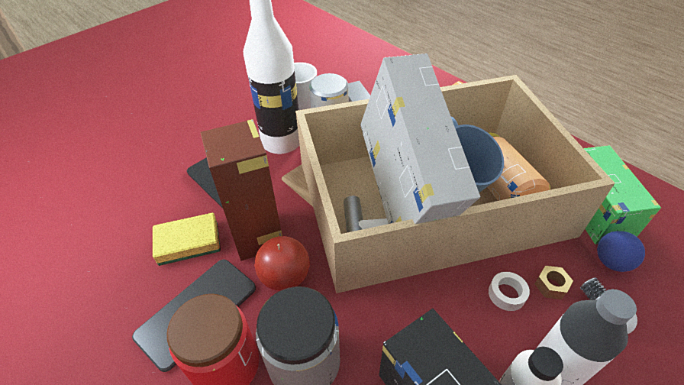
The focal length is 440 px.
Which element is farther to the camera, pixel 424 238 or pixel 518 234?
pixel 518 234

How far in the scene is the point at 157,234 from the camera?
646 millimetres

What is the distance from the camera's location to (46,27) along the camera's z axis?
2.364 m

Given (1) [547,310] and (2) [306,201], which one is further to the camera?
(2) [306,201]

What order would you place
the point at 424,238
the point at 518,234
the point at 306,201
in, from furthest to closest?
the point at 306,201 > the point at 518,234 > the point at 424,238

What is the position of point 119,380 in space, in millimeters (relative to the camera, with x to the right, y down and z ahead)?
(-271, 228, 532)

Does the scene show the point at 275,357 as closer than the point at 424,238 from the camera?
Yes

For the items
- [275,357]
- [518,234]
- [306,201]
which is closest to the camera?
[275,357]

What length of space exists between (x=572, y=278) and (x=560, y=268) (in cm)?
3.1

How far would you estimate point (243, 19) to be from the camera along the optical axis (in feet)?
3.722

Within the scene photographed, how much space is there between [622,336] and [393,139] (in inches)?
12.69

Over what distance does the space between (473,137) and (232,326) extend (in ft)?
1.321

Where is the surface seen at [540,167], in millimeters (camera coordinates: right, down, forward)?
(321, -40, 708)

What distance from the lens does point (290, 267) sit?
1.857 feet

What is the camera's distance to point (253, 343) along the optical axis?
508 mm

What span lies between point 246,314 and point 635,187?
57.8 centimetres

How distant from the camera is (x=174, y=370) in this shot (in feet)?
1.767

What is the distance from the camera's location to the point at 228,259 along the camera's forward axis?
25.40 inches

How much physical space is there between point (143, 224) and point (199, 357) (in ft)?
1.071

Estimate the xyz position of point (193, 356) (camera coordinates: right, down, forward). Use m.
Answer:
(-0.149, 0.164, 0.437)

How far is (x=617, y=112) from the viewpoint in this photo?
181.7 cm

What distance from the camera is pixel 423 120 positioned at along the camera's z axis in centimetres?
51.9

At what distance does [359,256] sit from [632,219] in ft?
1.299
